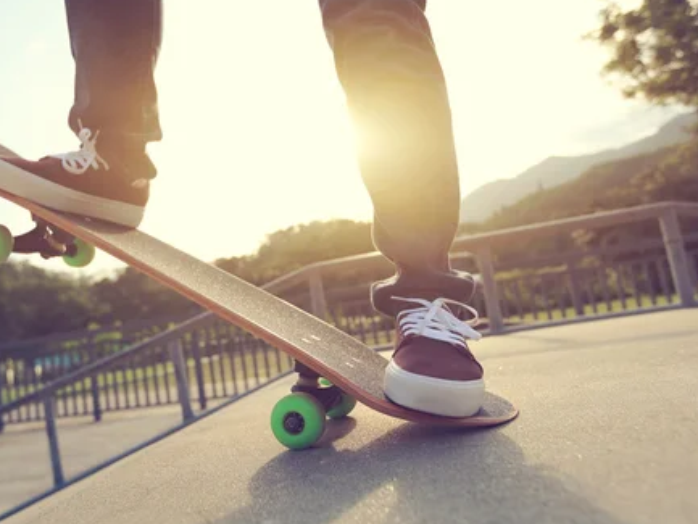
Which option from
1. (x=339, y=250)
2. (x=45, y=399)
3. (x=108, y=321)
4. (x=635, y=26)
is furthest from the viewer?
(x=108, y=321)

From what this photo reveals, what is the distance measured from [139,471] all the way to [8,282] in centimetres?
3950

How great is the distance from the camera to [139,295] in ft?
135

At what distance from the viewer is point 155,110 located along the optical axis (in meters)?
1.55

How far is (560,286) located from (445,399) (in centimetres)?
453

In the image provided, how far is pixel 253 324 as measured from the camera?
1.09 meters

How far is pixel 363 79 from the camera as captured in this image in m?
1.11

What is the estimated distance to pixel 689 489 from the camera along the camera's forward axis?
1.95 feet

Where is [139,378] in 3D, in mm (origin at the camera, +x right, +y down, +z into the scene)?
(-3250, 1799, 8816)

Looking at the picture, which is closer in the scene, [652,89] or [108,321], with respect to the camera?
[652,89]

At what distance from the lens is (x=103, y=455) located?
600 cm

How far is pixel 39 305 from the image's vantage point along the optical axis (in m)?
36.9

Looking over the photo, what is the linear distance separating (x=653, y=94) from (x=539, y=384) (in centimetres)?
1615

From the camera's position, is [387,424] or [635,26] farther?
[635,26]

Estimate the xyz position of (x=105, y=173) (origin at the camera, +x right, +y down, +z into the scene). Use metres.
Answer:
(-0.62, -0.23, 1.45)

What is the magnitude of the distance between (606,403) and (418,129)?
582 mm

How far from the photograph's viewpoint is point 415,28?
1127 millimetres

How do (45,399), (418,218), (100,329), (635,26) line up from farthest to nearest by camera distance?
(635,26)
(100,329)
(45,399)
(418,218)

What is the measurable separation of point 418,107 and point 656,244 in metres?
4.73

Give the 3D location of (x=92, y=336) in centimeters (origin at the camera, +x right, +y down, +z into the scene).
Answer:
(-393, 114, 867)

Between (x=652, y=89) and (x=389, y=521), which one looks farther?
(x=652, y=89)

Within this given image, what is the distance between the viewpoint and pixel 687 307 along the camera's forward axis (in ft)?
13.4

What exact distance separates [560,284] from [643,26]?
12456 mm
